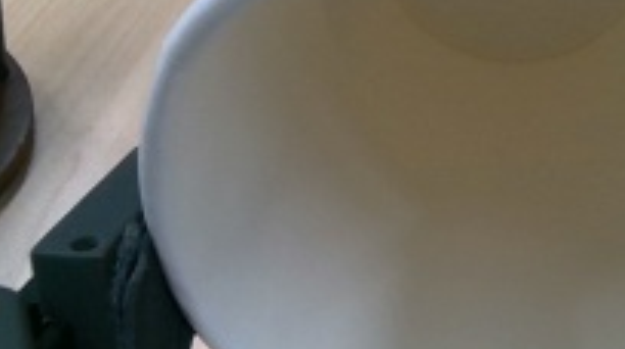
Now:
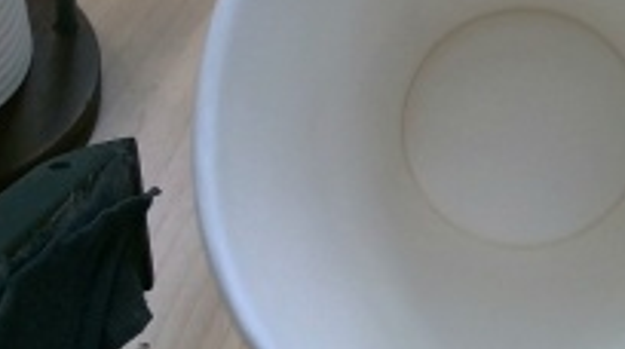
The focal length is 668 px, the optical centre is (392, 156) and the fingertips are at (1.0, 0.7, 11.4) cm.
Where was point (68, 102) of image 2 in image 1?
[0, 147]
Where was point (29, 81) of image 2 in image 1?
out of view
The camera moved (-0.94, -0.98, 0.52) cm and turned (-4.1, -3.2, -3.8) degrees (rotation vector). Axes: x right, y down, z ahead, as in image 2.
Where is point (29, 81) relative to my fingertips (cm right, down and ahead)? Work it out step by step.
In image 1: out of view, so can't triangulate
Estimated depth: about 22.4 cm
Right of the camera: about -12.3 cm
Down from the camera: about -2.6 cm
Offset = (right, down, depth) - fingertips = (-12.3, -2.6, 22.4) - (1.0, 0.7, 11.4) = (-13.3, -3.3, 11.0) cm
Between the fingers? no
